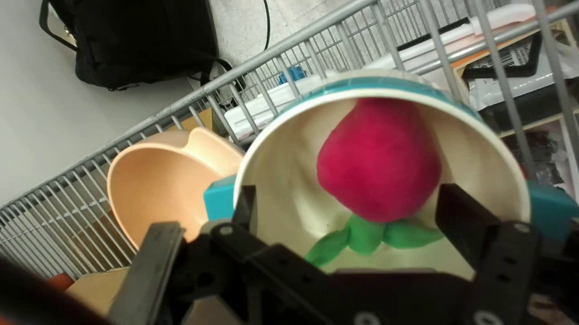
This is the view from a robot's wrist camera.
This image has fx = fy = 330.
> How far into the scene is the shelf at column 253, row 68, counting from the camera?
approx. 222 mm
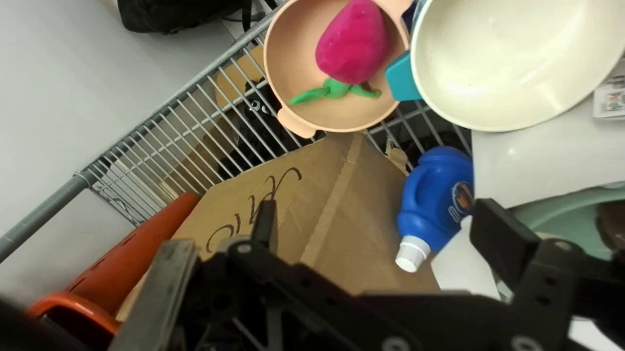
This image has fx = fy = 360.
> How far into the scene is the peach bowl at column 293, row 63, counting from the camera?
approx. 305 mm
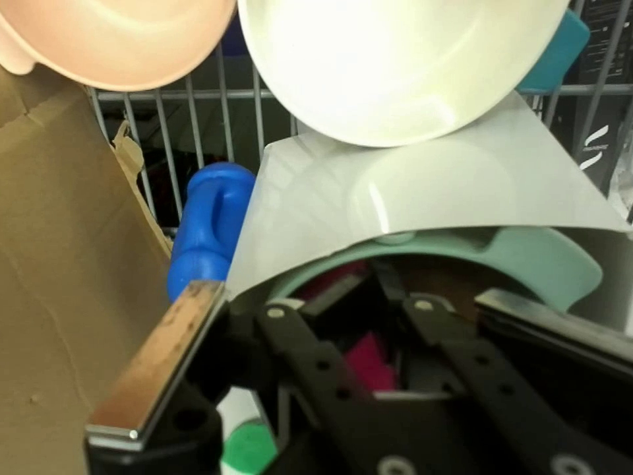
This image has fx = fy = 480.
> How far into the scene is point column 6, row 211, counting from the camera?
approx. 212 mm
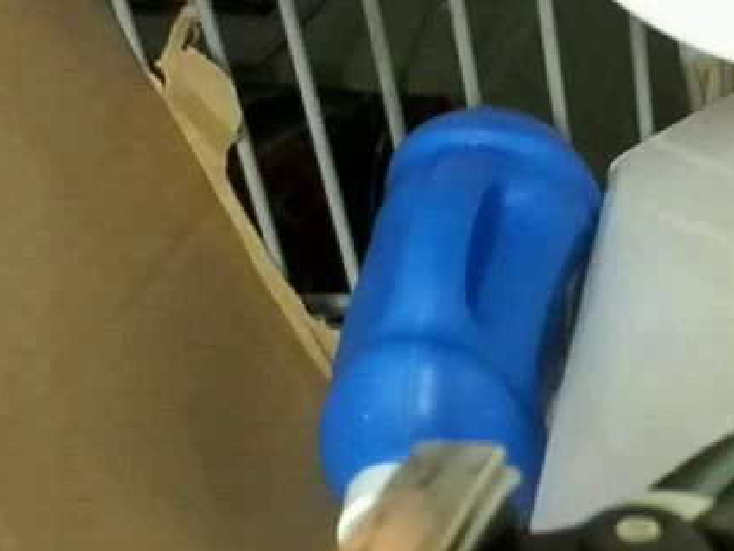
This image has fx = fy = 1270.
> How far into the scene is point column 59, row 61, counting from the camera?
approx. 294 mm
